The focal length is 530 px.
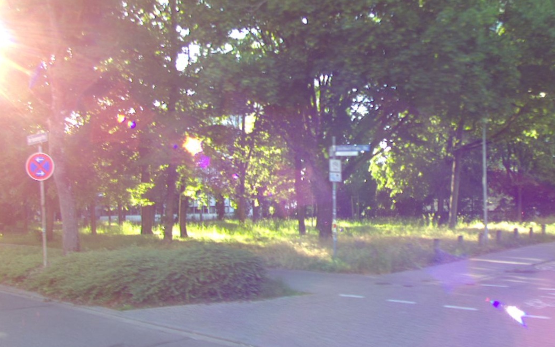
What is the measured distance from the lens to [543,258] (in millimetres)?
13254

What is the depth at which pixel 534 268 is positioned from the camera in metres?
11.6

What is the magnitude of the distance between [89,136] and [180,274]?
12.4 meters

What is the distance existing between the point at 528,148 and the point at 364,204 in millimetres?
18016

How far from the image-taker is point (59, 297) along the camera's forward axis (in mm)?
10247

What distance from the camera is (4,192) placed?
3152cm

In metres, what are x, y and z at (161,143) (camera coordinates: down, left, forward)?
(-0.95, 3.93, 18.23)

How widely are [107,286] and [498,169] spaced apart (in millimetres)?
32673

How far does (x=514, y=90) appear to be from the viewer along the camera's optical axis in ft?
52.6

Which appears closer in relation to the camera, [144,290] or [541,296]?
[541,296]

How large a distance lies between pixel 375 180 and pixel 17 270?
2549 centimetres

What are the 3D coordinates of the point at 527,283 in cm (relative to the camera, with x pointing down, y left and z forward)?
(196, -462, 946)

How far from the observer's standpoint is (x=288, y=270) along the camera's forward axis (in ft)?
43.7

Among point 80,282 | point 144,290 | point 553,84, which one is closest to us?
point 144,290

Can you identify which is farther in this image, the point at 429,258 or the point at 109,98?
the point at 109,98

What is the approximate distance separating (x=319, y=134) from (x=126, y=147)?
7222 millimetres

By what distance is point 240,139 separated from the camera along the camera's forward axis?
20.2 m

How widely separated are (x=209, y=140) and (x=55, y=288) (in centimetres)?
1082

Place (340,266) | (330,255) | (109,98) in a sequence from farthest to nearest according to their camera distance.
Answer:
(109,98) → (330,255) → (340,266)

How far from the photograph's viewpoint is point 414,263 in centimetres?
1221

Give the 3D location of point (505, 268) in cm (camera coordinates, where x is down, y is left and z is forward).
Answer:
(207, -511, 1149)

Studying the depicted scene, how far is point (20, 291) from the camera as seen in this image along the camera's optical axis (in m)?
11.6

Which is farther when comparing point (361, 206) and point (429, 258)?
point (361, 206)
